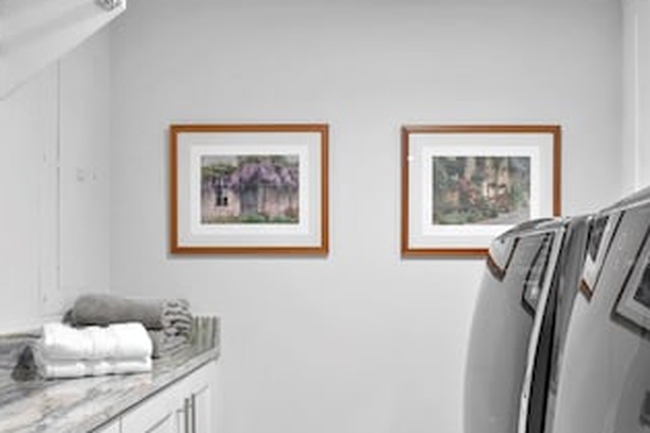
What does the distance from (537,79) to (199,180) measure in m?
1.29

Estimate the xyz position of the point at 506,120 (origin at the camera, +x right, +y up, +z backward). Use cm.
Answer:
(66, 35, -292)

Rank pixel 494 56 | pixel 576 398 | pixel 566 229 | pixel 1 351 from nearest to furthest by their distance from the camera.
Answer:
pixel 576 398
pixel 566 229
pixel 1 351
pixel 494 56

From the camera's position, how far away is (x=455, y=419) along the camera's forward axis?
112 inches

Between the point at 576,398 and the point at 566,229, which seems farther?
the point at 566,229

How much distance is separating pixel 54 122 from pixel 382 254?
3.91 ft

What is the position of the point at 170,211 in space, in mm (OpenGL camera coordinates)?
(-564, 15, -2955)

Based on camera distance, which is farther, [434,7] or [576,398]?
[434,7]

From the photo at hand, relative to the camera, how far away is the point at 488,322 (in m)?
1.59

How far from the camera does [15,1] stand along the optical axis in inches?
79.9

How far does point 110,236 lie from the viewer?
9.66 ft

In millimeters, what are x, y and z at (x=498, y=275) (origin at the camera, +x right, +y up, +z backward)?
(361, -123, -1639)

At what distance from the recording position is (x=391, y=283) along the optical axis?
114 inches

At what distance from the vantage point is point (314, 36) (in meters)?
2.97

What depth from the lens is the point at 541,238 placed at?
1377 millimetres

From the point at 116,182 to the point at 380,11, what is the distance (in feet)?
3.77

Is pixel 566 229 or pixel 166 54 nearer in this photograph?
pixel 566 229

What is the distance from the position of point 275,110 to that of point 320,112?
0.17 meters

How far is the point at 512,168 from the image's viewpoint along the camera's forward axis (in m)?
2.91

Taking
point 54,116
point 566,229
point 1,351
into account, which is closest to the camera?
point 566,229

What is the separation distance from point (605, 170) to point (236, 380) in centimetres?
155

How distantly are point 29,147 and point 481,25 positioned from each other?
5.32ft

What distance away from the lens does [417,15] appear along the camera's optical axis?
9.69 ft
